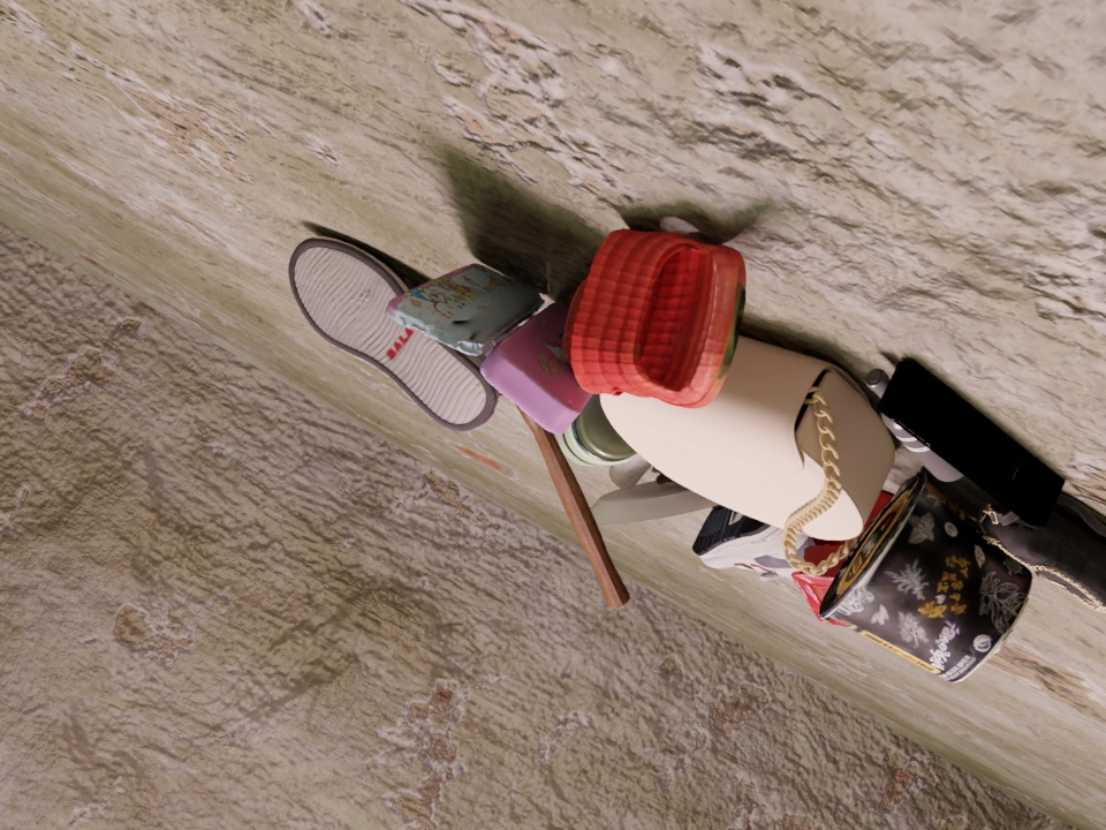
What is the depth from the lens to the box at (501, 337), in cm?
78.4
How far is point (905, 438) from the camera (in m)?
0.66
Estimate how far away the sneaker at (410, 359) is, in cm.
107.8
